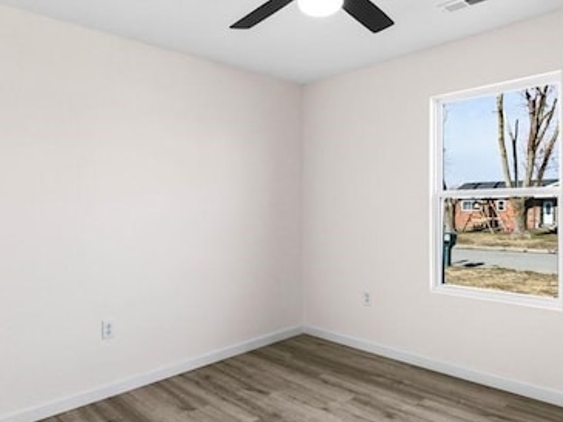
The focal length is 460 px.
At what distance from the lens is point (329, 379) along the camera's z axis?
11.5ft

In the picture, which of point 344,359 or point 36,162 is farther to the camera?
point 344,359

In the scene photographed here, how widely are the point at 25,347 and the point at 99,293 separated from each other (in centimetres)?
56

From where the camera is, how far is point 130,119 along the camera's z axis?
3.53 meters

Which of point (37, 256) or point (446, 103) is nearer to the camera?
point (37, 256)

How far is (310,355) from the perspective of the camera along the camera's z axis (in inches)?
160

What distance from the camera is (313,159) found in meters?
4.67

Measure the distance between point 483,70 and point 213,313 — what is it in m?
2.92

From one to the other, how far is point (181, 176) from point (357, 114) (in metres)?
1.69

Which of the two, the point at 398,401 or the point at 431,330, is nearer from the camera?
the point at 398,401

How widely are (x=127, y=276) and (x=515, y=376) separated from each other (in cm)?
294

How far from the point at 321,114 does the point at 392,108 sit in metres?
0.87

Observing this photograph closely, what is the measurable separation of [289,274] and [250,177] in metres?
1.08

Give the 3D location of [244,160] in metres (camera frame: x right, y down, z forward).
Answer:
(-0.33, -0.46, 4.28)

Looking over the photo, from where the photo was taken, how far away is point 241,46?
3.67 m

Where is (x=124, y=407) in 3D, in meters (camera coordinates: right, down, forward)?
(-1.07, 1.35, 3.14)

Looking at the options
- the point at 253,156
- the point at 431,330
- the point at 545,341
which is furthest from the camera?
the point at 253,156

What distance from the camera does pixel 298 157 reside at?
4767 millimetres

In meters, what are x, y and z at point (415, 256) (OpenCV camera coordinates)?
(1.14, 0.39, 3.77)

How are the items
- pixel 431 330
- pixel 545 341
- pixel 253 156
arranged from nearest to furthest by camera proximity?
pixel 545 341 → pixel 431 330 → pixel 253 156

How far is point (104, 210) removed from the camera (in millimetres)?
3379

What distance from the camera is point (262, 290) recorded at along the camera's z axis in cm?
441

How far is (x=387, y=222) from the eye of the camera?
3976mm
